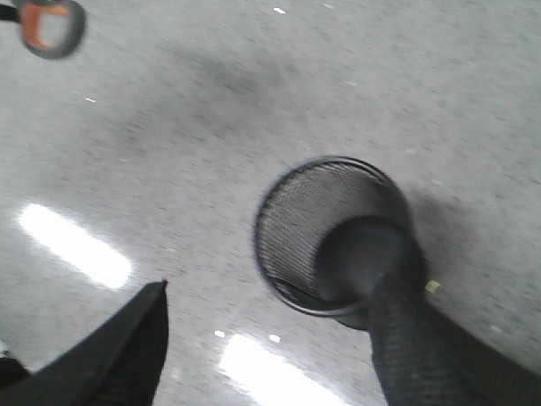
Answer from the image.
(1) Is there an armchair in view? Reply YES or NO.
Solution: NO
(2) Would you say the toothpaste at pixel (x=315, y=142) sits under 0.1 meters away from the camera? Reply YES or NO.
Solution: This photo doesn't show any toothpaste.
